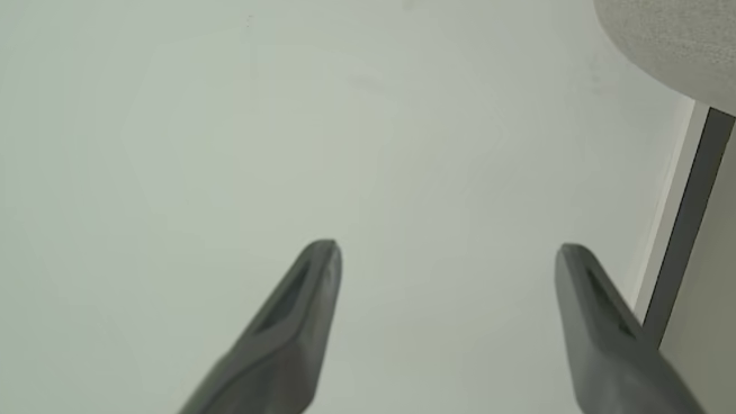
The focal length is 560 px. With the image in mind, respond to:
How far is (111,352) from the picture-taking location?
2.611 ft

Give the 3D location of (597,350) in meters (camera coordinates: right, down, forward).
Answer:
(0.035, 0.022, 0.080)

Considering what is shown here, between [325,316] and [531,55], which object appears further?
[531,55]

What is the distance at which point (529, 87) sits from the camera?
25.79 inches

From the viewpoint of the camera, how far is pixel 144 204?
716mm

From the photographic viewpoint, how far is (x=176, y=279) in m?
0.755

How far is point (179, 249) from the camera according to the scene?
739 millimetres

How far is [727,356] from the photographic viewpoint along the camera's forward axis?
0.642 metres

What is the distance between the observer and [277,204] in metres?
0.715

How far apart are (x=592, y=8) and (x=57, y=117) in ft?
2.067

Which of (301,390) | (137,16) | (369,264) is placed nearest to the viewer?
(301,390)

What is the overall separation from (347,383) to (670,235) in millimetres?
513

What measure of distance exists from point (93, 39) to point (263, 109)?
19.0cm

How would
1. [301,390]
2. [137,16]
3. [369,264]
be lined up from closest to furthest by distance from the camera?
1. [301,390]
2. [137,16]
3. [369,264]

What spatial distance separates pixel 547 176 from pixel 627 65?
0.168m

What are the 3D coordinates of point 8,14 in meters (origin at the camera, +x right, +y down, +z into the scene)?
(-0.379, -0.204, 0.636)

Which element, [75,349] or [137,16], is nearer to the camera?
[137,16]

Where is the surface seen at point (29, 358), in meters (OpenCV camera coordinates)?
(-0.455, 0.206, 0.797)

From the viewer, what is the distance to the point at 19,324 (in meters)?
0.777

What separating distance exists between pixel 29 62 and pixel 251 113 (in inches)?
9.36

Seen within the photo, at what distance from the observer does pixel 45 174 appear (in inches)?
27.67

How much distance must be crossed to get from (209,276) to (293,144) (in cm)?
21.3

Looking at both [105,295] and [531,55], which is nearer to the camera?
[531,55]
